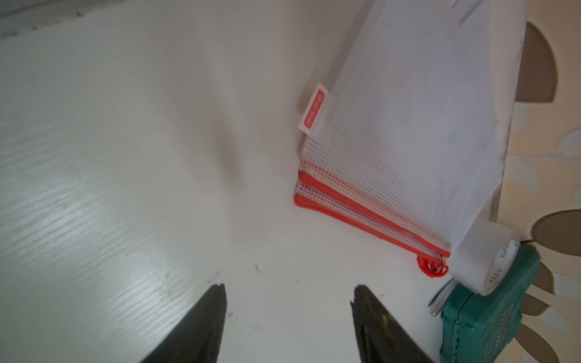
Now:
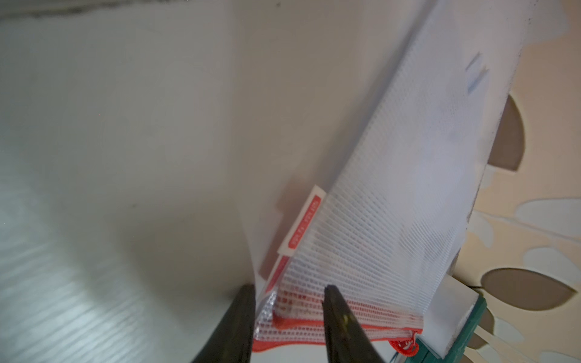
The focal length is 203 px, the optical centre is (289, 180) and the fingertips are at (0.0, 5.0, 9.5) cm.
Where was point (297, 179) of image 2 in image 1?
[309, 86]
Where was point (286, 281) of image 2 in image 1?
[306, 153]
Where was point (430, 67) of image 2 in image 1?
out of view
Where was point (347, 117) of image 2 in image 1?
[345, 34]
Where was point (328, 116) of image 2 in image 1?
[331, 34]
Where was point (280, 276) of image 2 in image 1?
[302, 149]
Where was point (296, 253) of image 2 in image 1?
[311, 133]
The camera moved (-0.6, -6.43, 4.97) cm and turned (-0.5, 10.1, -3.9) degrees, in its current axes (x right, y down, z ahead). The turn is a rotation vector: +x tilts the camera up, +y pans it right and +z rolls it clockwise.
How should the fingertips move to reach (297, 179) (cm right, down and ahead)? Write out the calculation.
Same point in image 1: (309, 86)
Lens distortion: small, but non-square pixels can throw off triangulation
Depth by eye ≈ 9.1 cm
Right of the camera = (x - centre x) · depth / focal length = (297 - 289) · 9.1 / 203 = 0.4 cm
Down from the camera = (y - centre y) · depth / focal length = (179 - 180) · 9.1 / 203 = 0.0 cm
Offset = (right, down, depth) - fingertips = (0.4, 0.0, 9.1) - (0.0, 5.0, 9.5) = (0.4, -5.0, -0.4) cm
Between the fingers? no
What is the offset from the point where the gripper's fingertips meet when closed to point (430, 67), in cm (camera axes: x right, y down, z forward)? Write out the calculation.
Same point in image 1: out of view, so can't triangulate
Depth by eye ≈ 11.1 cm
Right of the camera ≈ 7.7 cm
Down from the camera ≈ -5.8 cm
Offset = (right, down, depth) - fingertips = (7.7, -5.8, 11.1) - (0.0, 5.0, 9.5) = (7.7, -10.8, 1.6) cm
Between the fingers? no
